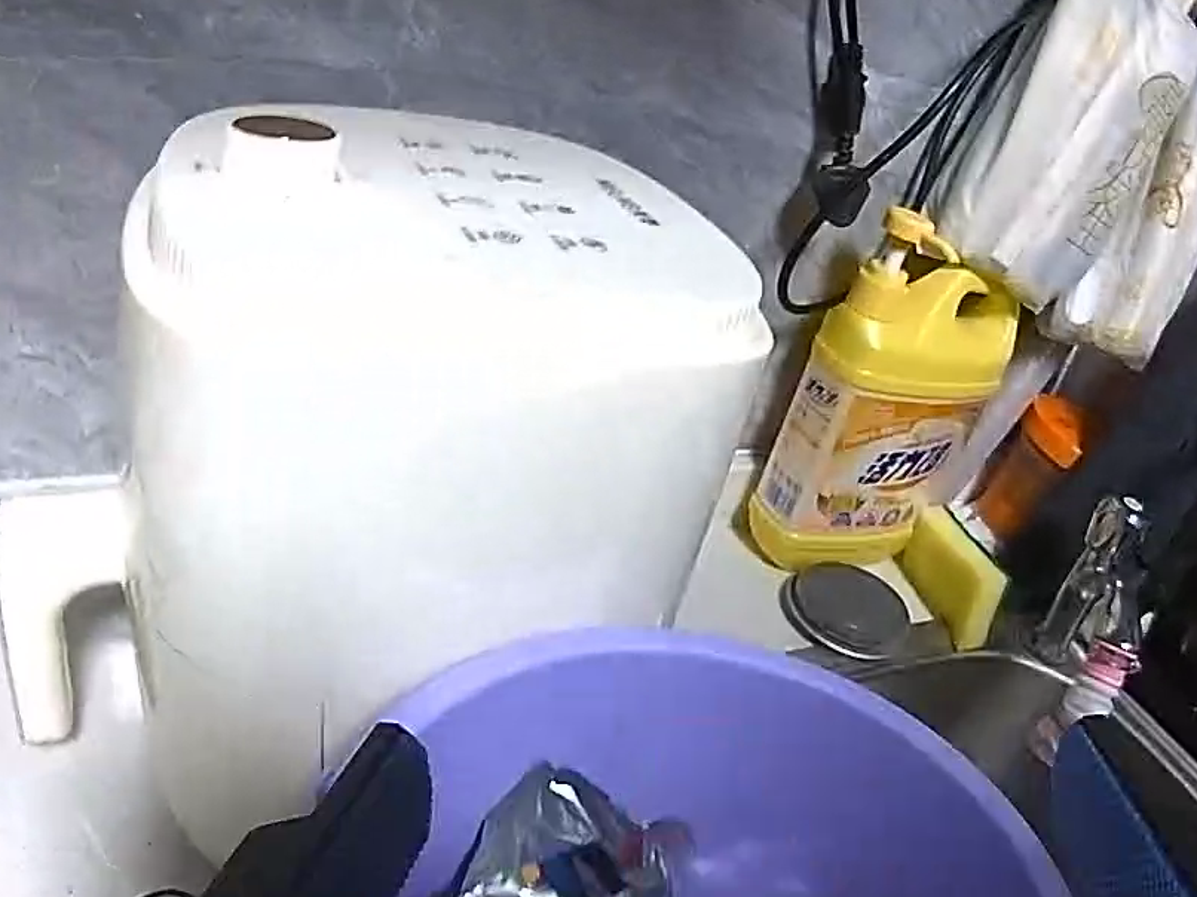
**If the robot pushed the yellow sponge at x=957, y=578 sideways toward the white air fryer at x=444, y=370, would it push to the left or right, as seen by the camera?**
left

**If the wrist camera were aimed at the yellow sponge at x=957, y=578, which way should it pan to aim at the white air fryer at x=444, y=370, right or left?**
left

